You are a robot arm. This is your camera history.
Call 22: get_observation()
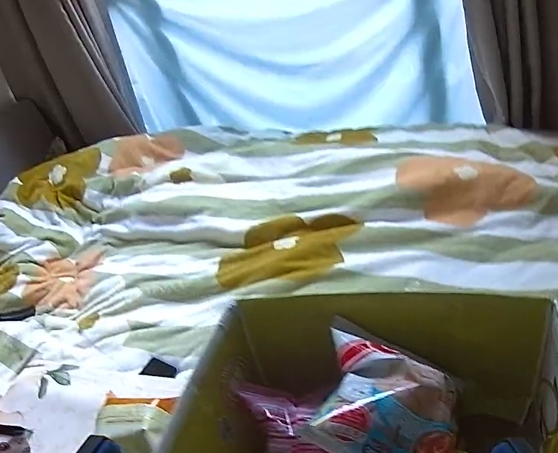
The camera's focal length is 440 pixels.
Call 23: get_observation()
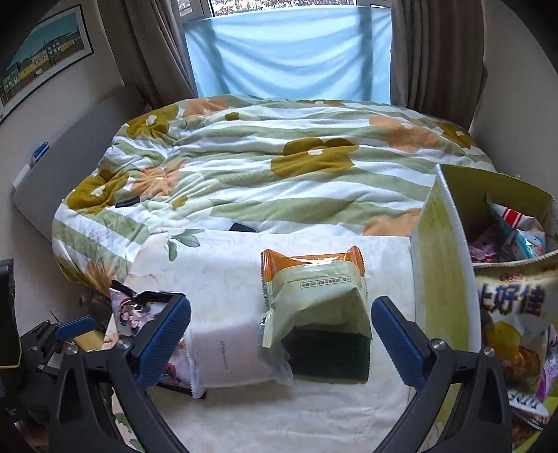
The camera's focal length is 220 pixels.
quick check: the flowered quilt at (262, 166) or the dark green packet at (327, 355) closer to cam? The dark green packet is nearer the lens.
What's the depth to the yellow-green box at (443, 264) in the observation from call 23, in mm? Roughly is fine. 140 millimeters or so.
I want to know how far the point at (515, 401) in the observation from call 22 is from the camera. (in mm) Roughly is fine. It's about 296 millimeters away.
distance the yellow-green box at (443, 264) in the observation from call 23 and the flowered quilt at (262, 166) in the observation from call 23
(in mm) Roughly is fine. About 585 millimeters, straight-line.
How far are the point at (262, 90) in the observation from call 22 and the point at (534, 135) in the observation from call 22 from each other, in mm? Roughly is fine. Best guess: 905 millimeters.
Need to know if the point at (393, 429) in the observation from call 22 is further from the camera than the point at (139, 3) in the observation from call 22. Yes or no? no
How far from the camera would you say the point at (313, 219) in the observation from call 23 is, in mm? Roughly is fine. 512 millimeters or so.
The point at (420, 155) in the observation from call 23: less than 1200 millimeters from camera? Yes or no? yes
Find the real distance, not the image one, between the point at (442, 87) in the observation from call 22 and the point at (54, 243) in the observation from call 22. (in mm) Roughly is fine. My estimate is 1270 millimeters.
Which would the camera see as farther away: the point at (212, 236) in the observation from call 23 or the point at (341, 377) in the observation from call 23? The more distant is the point at (212, 236) in the observation from call 23.
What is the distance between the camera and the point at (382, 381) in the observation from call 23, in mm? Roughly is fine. I'd say 160 millimeters.
